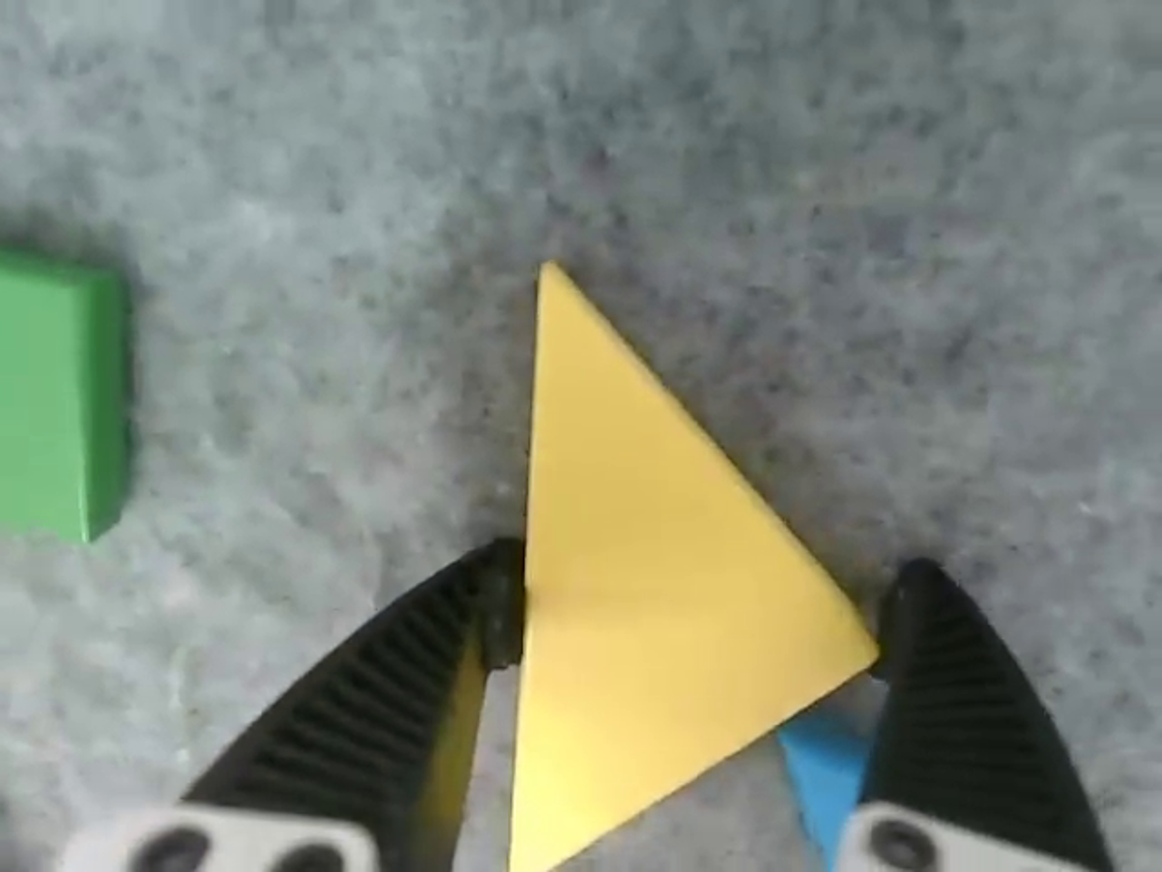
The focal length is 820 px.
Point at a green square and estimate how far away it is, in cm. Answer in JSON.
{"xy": [53, 398], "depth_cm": 10.2}
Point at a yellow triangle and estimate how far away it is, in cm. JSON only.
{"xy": [636, 618], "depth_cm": 11.3}
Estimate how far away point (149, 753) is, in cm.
13.7
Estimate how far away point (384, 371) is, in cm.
10.9
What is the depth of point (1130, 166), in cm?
9.6
